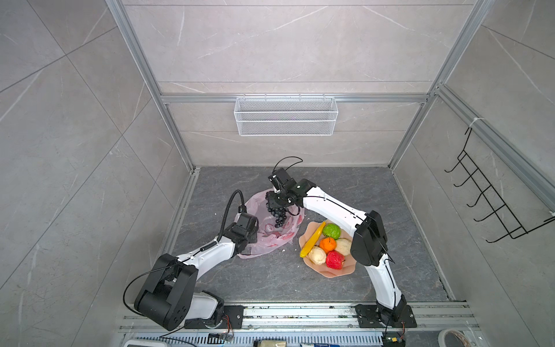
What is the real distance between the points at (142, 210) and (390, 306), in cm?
94.8
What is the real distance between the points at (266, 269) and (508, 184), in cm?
85.6
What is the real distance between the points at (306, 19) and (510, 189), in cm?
84.5
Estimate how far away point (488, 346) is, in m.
0.70
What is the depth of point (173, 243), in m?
0.95
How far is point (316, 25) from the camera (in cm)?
73.7
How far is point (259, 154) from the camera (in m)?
1.21
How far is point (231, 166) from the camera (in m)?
1.24
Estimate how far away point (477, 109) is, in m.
0.74
